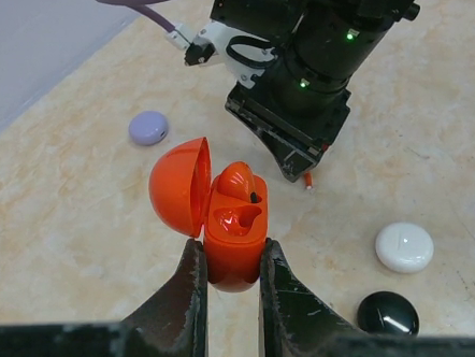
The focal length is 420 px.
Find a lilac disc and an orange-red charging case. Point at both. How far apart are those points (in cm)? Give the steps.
Lilac disc: pixel (148, 127), depth ≈ 52.0 cm
Orange-red charging case: pixel (186, 199), depth ≈ 12.3 cm
Offset in the image plane ≈ 12.8 cm
Depth offset = 52.0 − 12.3 = 39.7 cm
Distance = √(offset in the image plane² + depth offset²) = √(12.8² + 39.7²) = 41.7 cm
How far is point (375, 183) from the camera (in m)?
0.44
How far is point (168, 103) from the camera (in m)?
0.57
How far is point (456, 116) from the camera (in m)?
0.47
